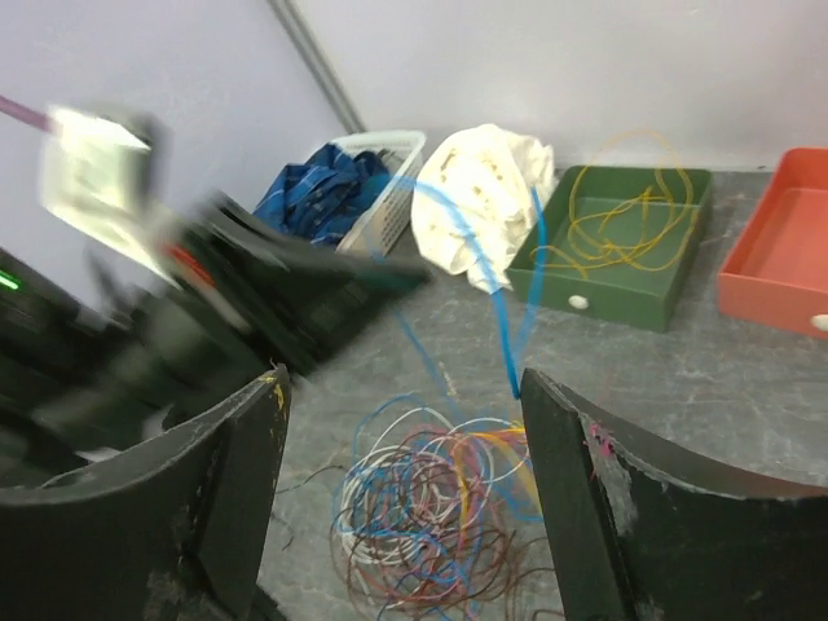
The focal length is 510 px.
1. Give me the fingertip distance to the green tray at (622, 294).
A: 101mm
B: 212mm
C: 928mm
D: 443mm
D
